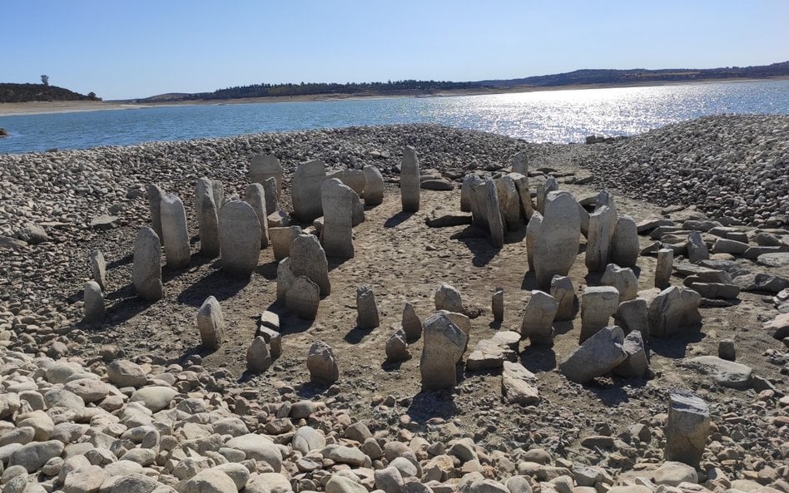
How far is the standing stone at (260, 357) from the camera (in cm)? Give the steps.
Edges: (258, 335), (258, 373)
Actual size: about 37.8 cm
Size in the image = 373 - 335 = 38 px
Focal length: about 630 px
Depth = focal length * actual size / size in the image = 630 * 37.8 / 38 = 626.7 cm
